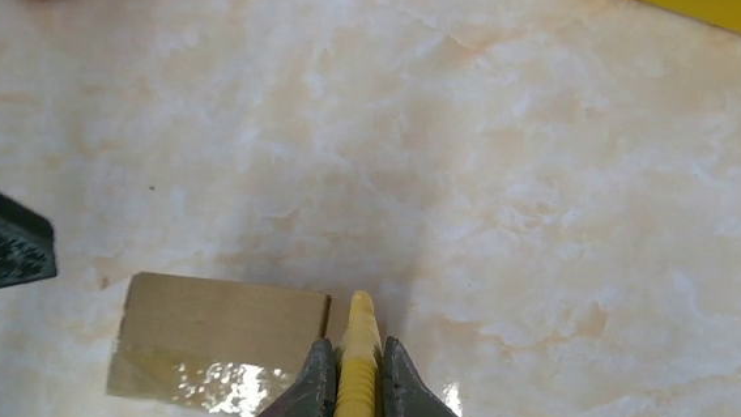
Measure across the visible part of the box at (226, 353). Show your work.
Physical size ≈ 6.1 cm
Endpoints: (218, 411), (237, 282)
Size in pixels = √((237 − 218)² + (411 − 282)²) = 130 px
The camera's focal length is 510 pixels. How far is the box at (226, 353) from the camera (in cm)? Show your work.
Depth = focal length × physical size ÷ size in pixels = 510 × 6.1 ÷ 130 = 23.9 cm
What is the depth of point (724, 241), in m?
0.287
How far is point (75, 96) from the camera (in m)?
0.449
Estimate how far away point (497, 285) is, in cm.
31.5
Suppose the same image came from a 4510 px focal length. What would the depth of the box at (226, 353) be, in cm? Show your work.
Depth = focal length × physical size ÷ size in pixels = 4510 × 6.1 ÷ 130 = 211.6 cm
